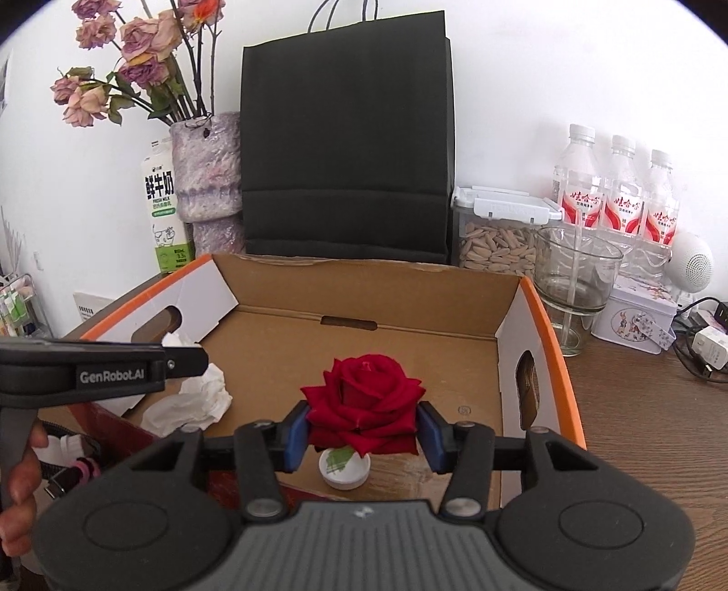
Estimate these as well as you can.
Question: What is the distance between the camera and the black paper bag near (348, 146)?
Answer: 31.8 centimeters.

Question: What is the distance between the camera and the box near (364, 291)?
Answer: 31.7 centimeters.

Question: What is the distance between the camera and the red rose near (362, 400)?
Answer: 12.3 centimeters.

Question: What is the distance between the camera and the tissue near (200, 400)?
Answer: 21.0 centimeters.

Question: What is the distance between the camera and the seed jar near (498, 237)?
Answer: 31.5 centimeters.

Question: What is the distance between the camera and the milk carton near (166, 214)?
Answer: 45.1 centimeters.

